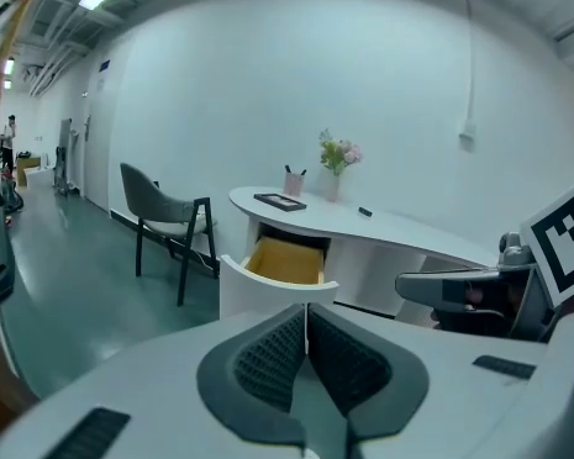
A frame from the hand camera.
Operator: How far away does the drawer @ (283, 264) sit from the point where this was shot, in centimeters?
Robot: Maybe 71.1 centimeters.
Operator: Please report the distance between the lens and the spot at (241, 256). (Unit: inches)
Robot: 53.8 inches or so.
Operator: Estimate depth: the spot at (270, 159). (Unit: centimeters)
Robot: I'd say 111.2 centimeters.
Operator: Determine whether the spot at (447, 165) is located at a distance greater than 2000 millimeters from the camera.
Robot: no
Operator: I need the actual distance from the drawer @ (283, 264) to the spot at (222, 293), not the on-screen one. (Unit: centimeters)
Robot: Somewhere around 32.0 centimeters.
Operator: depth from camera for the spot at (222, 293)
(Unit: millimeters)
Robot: I'd estimate 422 millimeters.
